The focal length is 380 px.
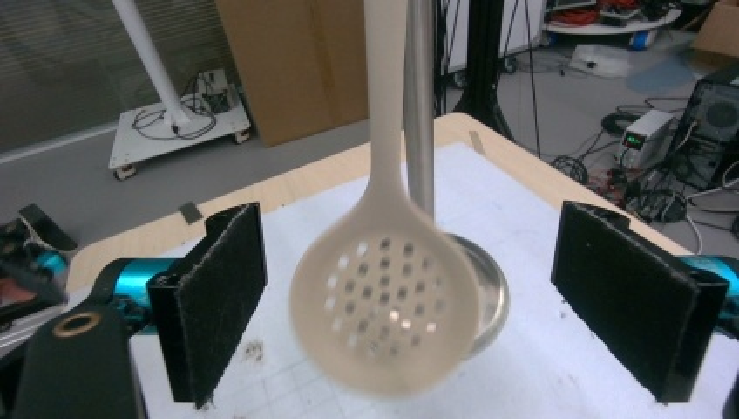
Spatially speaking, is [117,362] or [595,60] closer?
[117,362]

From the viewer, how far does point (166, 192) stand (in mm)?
1665

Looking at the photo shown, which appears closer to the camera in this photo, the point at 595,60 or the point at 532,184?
the point at 532,184

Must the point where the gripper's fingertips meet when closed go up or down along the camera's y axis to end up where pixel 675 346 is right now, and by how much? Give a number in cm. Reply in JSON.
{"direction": "down", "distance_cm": 1.7}

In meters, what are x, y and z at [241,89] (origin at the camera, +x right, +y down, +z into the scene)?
(-0.745, -0.692, 2.203)

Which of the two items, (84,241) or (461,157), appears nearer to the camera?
(461,157)

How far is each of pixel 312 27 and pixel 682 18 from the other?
2.413 meters

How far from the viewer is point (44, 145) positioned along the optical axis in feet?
6.939

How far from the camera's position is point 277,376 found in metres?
0.304

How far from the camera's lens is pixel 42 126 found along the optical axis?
2.063 m

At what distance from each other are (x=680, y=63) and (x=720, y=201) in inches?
50.71

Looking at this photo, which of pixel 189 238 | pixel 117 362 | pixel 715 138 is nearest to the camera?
pixel 117 362

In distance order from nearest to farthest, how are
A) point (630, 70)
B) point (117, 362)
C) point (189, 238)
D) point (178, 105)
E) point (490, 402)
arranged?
1. point (117, 362)
2. point (490, 402)
3. point (189, 238)
4. point (178, 105)
5. point (630, 70)

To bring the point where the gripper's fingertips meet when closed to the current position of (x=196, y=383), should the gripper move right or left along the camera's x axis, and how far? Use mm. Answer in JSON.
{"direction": "left", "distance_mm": 40}

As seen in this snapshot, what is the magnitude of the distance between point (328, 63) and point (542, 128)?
1.051m

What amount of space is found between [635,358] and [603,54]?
2680mm

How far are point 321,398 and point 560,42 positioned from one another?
9.506ft

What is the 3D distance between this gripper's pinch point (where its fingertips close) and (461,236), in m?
0.300

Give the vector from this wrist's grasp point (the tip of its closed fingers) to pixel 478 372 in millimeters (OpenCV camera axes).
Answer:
(74, 118, 175)

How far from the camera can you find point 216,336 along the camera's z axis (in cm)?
7.6

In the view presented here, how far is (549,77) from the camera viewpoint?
2184mm

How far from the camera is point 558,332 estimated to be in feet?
0.996

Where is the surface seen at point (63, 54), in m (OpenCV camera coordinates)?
(-1.569, -0.789, 1.931)

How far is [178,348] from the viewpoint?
0.066 m

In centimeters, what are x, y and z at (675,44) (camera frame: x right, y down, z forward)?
(188.8, -101.2, 232.0)

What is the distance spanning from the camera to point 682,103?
1.796 metres

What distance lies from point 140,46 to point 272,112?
0.662 metres
